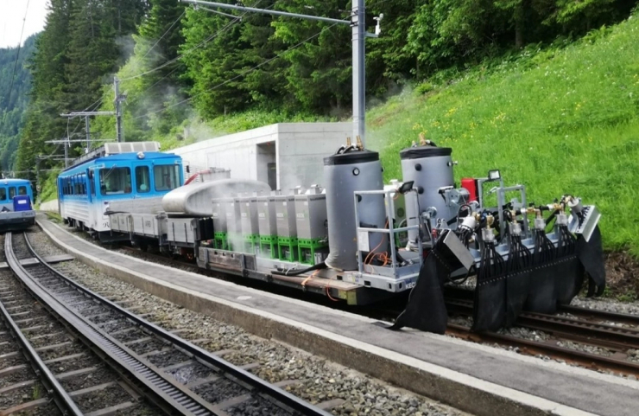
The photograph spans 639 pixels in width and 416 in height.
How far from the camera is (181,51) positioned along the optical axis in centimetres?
4962

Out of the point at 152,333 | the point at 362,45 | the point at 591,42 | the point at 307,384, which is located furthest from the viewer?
the point at 591,42

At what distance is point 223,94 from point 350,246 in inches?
1380

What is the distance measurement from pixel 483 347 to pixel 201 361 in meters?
3.15

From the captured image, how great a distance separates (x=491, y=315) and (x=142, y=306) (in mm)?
6094

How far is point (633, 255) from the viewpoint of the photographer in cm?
819

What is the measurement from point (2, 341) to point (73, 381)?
2.76 metres

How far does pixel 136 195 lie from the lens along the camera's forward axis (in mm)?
18172

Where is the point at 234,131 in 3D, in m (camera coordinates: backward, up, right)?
(-35.53, 5.08, -5.62)

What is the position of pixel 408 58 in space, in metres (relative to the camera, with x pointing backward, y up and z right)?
(-27.02, 7.50, 4.45)

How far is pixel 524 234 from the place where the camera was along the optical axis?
742cm

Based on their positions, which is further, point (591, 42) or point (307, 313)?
point (591, 42)

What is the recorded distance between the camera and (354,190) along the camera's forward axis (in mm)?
7191

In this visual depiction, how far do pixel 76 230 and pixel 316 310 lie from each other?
23.3 metres

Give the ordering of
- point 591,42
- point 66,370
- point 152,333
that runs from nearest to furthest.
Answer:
point 66,370, point 152,333, point 591,42

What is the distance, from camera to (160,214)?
13594mm

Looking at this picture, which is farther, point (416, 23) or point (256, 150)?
point (416, 23)

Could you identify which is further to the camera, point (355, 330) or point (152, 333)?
point (152, 333)

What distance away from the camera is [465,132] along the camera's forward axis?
1636cm

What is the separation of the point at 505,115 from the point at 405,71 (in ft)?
43.1

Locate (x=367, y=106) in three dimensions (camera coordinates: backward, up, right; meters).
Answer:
(-29.14, 5.47, 2.60)

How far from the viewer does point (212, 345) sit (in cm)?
682

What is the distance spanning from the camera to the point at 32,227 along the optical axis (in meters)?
32.6
